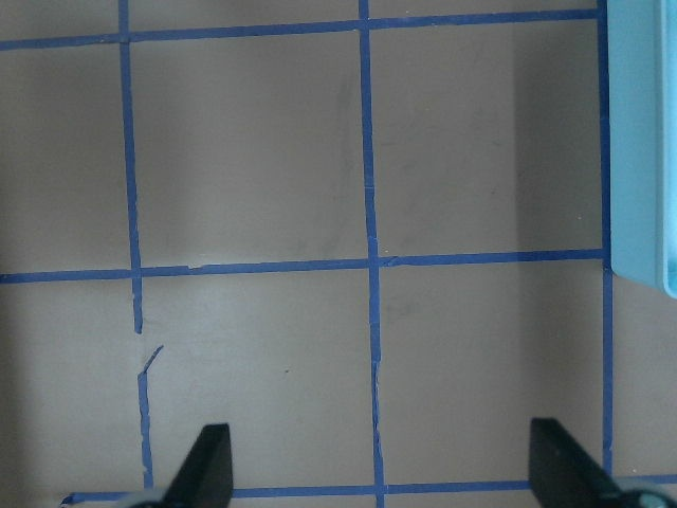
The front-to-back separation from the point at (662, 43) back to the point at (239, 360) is 0.12 meters.
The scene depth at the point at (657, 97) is 0.41 meters.
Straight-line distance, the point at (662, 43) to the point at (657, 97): 0.04 meters.
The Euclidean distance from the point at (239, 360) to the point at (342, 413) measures 0.12 meters.
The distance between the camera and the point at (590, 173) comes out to 0.50 meters.
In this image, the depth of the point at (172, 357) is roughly 0.52 meters.
